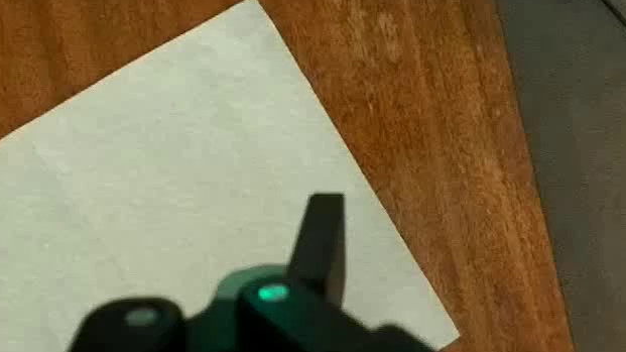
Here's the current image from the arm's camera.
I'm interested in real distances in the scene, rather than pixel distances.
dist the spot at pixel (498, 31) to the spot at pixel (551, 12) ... 0.79 meters
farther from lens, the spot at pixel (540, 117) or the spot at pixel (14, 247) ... the spot at pixel (540, 117)
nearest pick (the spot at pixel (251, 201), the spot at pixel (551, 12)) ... the spot at pixel (251, 201)
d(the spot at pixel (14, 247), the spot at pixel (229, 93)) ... 0.18 meters
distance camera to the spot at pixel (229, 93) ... 0.51 meters
